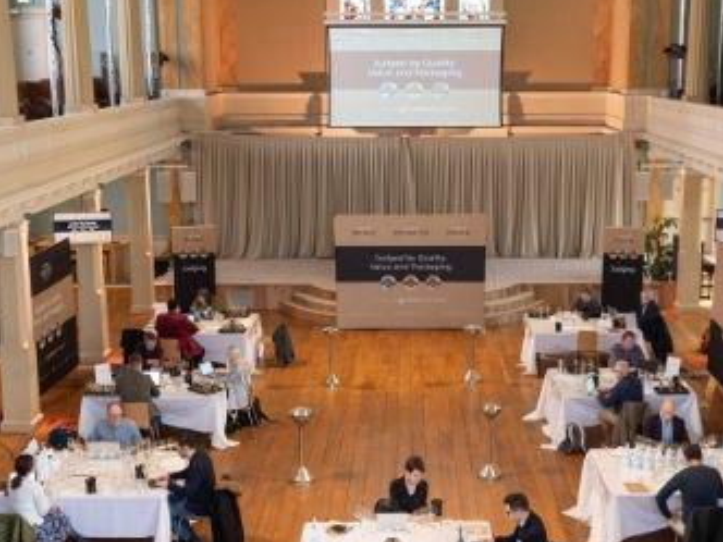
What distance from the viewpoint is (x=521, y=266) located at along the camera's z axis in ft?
85.2

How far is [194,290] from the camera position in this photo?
22.6 metres

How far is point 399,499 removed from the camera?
1115cm

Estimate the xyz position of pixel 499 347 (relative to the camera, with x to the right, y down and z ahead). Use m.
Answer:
(2.43, 1.34, 21.35)

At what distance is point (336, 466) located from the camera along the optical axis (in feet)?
49.5

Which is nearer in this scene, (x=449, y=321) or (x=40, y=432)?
(x=40, y=432)

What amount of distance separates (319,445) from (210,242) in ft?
24.4

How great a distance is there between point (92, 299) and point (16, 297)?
413 cm

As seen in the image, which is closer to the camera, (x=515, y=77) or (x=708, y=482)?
(x=708, y=482)

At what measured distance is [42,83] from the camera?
85.4ft

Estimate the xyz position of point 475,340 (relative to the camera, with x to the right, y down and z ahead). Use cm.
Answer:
(205, 125, 2178)

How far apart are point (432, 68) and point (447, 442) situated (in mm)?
11025

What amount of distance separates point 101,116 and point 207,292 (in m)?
4.33

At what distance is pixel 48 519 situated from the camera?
1184 centimetres

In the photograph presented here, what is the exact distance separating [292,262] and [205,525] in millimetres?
13988

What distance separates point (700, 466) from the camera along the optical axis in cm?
1149

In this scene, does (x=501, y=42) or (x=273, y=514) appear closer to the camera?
(x=273, y=514)

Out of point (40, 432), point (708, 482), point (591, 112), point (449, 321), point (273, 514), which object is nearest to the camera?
point (708, 482)

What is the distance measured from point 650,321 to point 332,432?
5.13 metres

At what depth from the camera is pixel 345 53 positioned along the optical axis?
25.0 meters

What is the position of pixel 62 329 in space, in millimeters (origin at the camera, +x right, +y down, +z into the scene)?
(-4491, 889, 18530)

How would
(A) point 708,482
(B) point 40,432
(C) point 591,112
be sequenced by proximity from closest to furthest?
(A) point 708,482 < (B) point 40,432 < (C) point 591,112

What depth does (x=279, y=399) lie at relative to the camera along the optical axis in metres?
18.2
